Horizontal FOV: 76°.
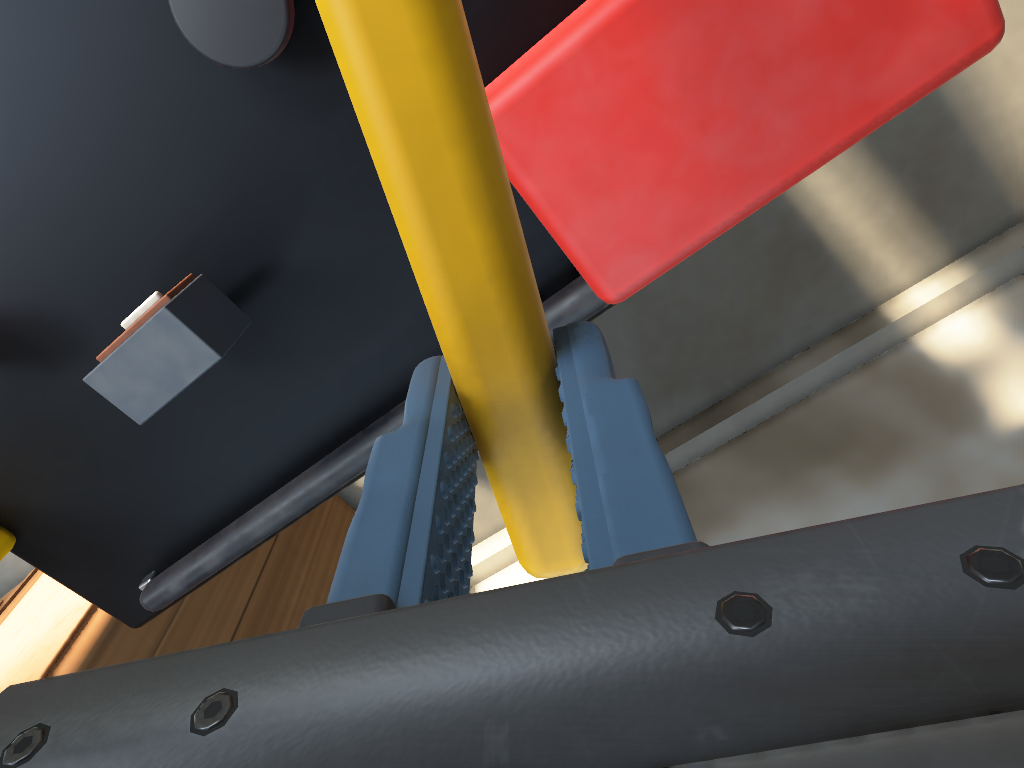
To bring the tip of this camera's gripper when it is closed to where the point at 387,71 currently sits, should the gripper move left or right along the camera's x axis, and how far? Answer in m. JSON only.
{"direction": "left", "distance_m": 0.020}

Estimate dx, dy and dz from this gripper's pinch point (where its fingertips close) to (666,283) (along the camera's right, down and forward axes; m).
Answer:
(0.403, -0.261, 1.548)

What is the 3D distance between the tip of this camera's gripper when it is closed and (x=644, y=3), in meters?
0.449

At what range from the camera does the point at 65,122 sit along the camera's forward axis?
0.655 meters

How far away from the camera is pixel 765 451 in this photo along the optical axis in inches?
67.82

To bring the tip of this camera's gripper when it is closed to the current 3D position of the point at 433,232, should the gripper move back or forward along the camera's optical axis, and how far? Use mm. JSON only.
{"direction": "back", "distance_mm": 39}

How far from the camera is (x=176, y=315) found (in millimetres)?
617

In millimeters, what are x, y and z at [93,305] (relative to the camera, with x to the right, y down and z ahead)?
(-485, -91, 753)

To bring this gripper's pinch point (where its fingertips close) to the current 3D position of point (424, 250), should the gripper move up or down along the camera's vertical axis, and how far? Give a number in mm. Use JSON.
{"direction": "up", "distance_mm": 22}

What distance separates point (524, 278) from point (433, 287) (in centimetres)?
1.7

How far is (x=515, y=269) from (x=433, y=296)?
0.63 inches

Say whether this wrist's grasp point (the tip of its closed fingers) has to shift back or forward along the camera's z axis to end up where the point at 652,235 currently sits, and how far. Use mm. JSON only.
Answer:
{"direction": "forward", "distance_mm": 422}

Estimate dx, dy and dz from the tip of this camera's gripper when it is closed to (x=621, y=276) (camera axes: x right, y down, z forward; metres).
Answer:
(0.099, -0.096, 0.441)

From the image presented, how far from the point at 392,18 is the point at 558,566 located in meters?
0.116

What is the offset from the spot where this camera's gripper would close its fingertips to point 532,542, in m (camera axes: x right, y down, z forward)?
(0.004, 0.038, -0.003)

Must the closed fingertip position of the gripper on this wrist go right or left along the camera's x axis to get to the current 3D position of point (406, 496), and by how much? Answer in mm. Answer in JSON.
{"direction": "left", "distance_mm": 18}

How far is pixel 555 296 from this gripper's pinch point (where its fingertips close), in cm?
57.2

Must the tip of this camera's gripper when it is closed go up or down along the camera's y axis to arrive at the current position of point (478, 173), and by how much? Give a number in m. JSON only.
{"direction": "up", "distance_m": 0.034}

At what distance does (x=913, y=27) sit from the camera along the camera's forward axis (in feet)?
1.627

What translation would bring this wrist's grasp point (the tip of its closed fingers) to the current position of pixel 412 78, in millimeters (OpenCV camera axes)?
(-16, -46, -51)
